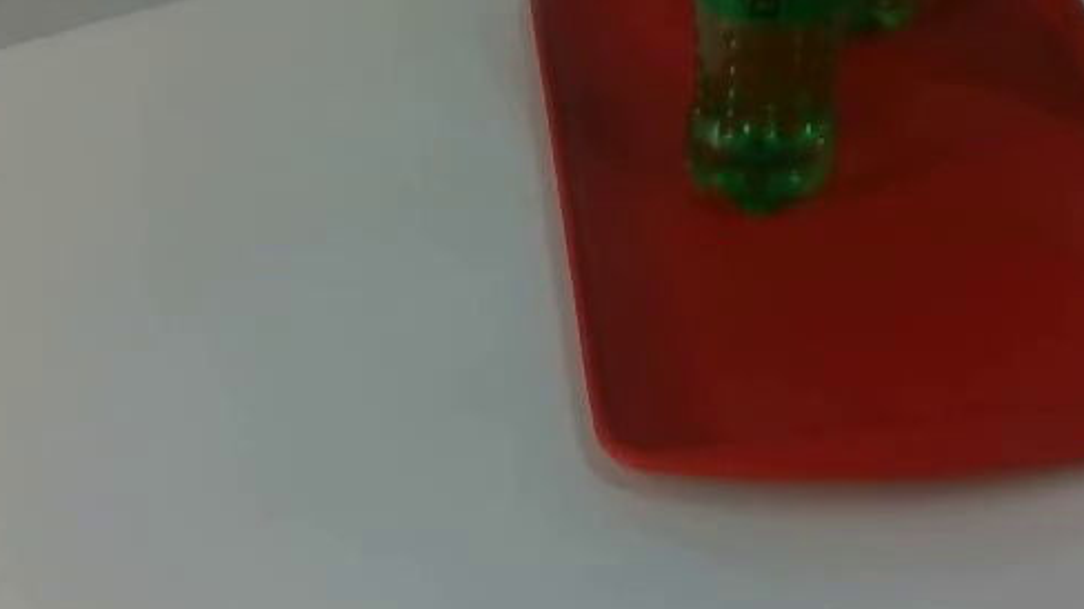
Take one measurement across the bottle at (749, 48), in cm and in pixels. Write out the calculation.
Actual span ≈ 5.4 cm
Edge pixels: (699, 47), (839, 52)
Span in the image = sqrt((839 - 699)^2 + (52 - 47)^2) = 140 px
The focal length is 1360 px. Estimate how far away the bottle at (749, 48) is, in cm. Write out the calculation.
Depth = focal length * actual span / span in the image = 1360 * 5.4 / 140 = 52.5 cm
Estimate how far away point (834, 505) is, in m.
0.484
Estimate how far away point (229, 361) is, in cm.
54.9
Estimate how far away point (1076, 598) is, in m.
0.455
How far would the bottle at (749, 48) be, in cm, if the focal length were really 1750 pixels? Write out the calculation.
Depth = focal length * actual span / span in the image = 1750 * 5.4 / 140 = 67.5 cm
